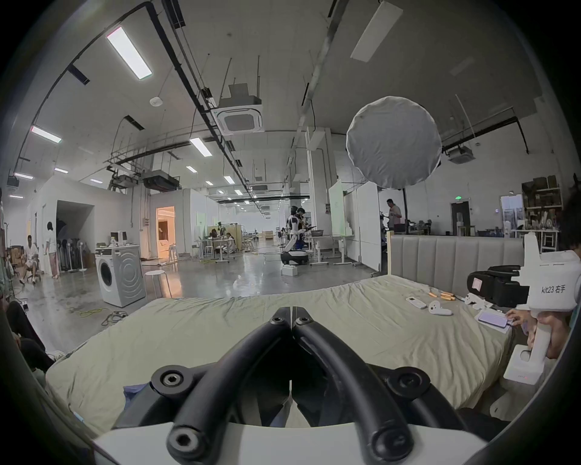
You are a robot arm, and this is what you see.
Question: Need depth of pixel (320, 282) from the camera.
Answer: Looks like 2.85 m.

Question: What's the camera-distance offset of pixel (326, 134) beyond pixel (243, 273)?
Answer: My estimate is 2.40 m.

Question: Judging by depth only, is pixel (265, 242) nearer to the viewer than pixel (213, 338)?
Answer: No

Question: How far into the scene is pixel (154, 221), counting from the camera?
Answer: Depth: 5.99 m.

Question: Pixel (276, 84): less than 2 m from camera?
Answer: No

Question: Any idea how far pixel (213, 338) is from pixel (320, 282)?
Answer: Somewhere around 2.41 m.

